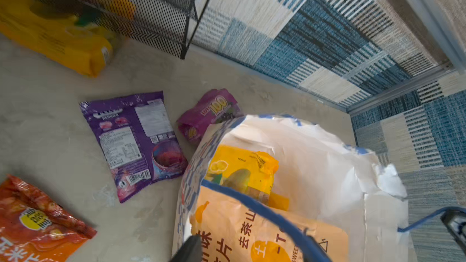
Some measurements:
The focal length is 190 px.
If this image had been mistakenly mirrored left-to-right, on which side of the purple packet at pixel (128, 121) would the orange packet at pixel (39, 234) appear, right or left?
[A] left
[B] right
B
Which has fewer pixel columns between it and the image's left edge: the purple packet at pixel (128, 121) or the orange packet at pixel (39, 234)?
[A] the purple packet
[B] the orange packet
B
